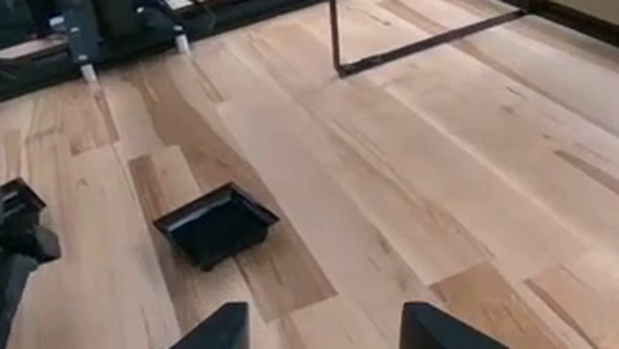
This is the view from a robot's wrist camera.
Compared to 38 mm, is the square black mini plate wider? Answer yes or no. Yes
What distance is the square black mini plate from the camera at? Tell me briefly. The camera is separated from the square black mini plate by 398 mm.
